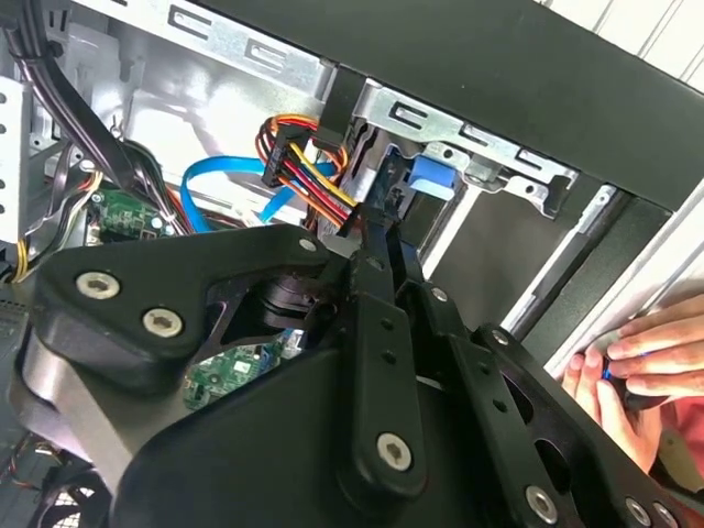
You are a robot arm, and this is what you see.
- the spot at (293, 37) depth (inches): 4.9
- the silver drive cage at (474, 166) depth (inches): 6.5
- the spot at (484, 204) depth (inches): 11.0
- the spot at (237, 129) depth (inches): 12.0
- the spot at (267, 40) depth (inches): 4.9
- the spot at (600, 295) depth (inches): 6.9
